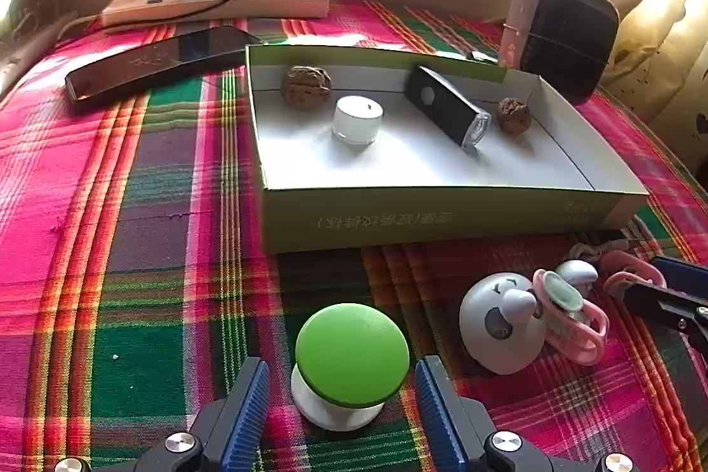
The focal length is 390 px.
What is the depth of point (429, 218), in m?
0.164
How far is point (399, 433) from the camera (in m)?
0.126
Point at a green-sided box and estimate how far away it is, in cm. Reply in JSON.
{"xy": [557, 177], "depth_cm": 24.0}
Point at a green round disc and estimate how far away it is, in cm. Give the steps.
Pixel: (349, 349)
Opposite edges: (300, 329), (402, 380)
Size in the image = sqrt((402 - 300)^2 + (380 - 329)^2) = 114 px
Real size: about 3.3 cm
Distance from the camera = focal length * real size / size in the image = 390 * 3.3 / 114 = 11.3 cm
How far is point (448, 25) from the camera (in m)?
0.454
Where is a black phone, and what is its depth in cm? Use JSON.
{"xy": [124, 74], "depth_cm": 22.8}
